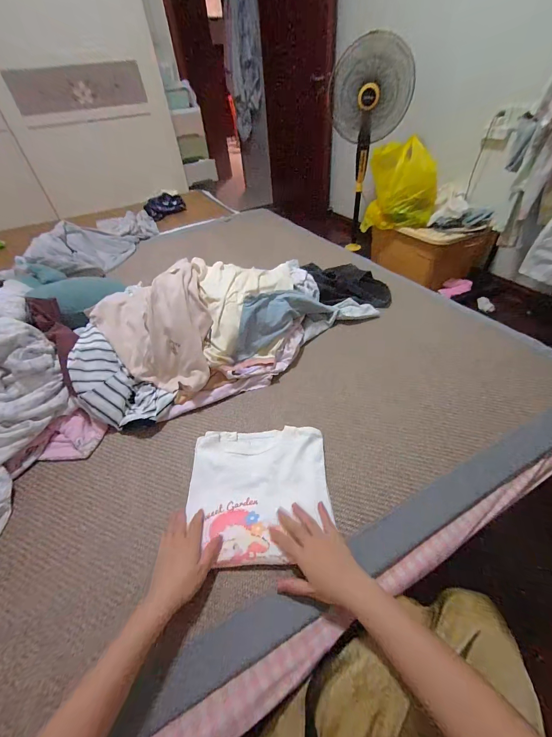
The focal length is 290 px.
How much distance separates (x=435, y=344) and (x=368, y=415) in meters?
0.33

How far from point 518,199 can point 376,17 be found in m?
1.50

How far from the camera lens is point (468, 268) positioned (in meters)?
1.77

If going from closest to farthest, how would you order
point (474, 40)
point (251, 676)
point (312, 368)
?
point (251, 676)
point (312, 368)
point (474, 40)

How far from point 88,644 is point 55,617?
2.76 inches

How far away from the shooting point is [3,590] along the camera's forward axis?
1.530 feet

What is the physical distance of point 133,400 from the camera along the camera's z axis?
0.71 m

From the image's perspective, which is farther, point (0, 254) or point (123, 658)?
point (0, 254)

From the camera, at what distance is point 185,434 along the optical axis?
0.66 m

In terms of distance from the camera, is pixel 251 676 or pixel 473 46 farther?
pixel 473 46

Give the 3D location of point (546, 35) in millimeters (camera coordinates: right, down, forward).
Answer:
(1225, -1506, 1340)

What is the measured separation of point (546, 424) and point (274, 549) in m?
0.59

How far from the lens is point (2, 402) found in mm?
617

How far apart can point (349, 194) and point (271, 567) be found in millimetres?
2510

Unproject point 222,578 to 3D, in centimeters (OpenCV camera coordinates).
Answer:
(-8.1, 31.7, 43.5)

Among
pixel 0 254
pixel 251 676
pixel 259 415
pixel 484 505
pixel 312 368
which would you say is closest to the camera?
pixel 251 676

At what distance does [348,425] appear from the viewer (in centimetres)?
63.9

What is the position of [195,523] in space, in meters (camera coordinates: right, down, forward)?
(-0.136, 0.263, 0.488)

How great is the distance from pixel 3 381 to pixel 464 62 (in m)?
2.50

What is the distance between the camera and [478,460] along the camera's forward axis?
552 millimetres

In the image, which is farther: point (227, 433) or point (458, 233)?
point (458, 233)

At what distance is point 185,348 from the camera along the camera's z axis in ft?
2.31

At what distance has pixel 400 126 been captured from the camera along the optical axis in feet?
6.21
